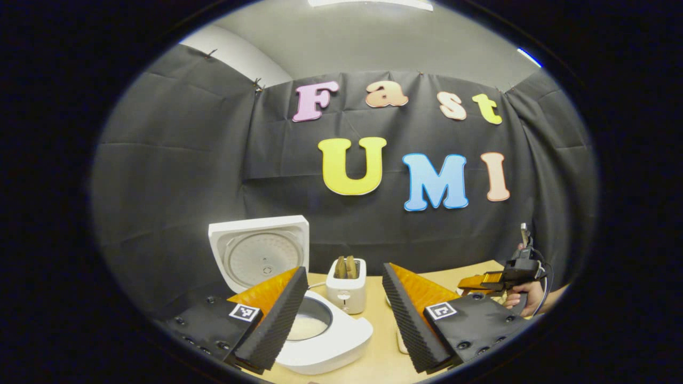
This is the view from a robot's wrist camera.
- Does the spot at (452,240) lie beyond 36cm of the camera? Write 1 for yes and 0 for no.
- 1
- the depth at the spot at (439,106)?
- 78.0cm or so.
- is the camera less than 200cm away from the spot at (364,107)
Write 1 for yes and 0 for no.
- 1
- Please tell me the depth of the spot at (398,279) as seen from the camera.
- About 11.3cm.
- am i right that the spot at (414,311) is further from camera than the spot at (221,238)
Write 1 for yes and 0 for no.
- 0
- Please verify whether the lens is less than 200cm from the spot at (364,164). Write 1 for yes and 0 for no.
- 1
